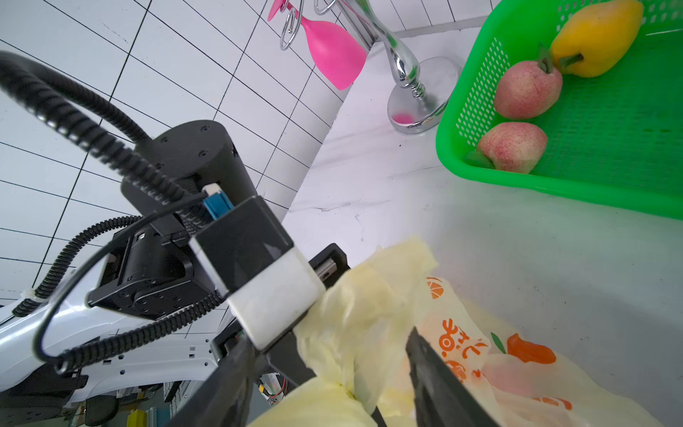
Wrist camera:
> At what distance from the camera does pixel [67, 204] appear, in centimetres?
Around 47.8 centimetres
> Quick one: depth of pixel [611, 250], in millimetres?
Around 257 millimetres
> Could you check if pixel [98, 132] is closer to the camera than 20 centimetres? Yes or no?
Yes
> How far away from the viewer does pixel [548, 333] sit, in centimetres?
Around 27.0 centimetres
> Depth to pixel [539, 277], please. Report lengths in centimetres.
Around 29.0 centimetres
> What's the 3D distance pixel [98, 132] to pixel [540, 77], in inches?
Around 16.7 inches
